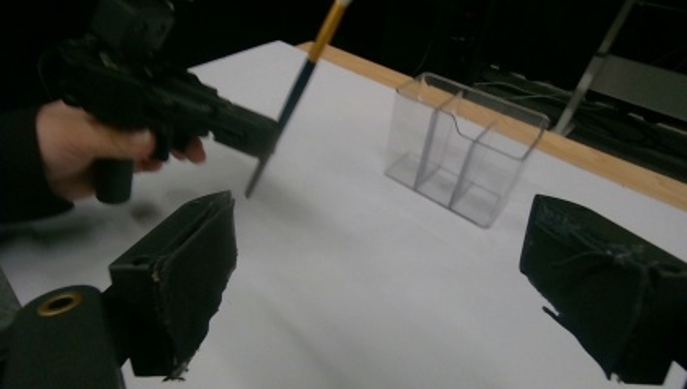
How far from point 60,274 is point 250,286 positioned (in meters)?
0.154

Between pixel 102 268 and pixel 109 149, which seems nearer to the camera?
pixel 109 149

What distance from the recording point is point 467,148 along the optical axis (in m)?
0.309

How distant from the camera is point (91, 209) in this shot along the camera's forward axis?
0.335 metres

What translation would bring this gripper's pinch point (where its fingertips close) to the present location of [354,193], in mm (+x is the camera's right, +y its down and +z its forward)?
(3, -7, 259)

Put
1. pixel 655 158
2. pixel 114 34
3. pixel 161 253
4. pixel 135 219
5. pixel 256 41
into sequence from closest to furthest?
1. pixel 161 253
2. pixel 114 34
3. pixel 135 219
4. pixel 256 41
5. pixel 655 158

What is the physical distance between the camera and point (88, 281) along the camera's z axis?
0.279m

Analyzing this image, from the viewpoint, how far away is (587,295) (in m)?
0.072

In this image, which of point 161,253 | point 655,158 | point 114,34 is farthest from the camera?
point 655,158

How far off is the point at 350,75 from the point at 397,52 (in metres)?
1.088

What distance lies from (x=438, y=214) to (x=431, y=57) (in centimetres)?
134.5

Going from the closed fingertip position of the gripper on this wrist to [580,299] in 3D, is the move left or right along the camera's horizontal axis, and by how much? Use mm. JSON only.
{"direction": "right", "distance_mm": 41}

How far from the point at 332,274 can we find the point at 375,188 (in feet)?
0.390

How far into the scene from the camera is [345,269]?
30.0 centimetres

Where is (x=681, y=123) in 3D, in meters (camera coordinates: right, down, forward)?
(1.612, -0.334, 1.670)

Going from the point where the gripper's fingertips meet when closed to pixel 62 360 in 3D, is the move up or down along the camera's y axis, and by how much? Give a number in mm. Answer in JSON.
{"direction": "down", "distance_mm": 16}

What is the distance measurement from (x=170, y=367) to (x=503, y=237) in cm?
32.7

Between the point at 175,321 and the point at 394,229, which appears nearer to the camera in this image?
the point at 175,321

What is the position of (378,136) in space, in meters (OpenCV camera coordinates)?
(0.046, -0.073, 0.453)

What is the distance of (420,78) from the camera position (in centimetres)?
35.3

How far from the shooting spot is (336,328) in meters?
0.262

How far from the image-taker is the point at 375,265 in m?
0.305

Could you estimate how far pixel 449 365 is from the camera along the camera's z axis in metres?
0.246

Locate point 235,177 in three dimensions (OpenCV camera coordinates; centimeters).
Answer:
(-11.5, -1.8, 37.9)

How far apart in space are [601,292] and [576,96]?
1.759 metres

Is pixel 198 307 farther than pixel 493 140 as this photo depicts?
No

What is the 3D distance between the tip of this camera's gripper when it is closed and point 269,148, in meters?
0.138
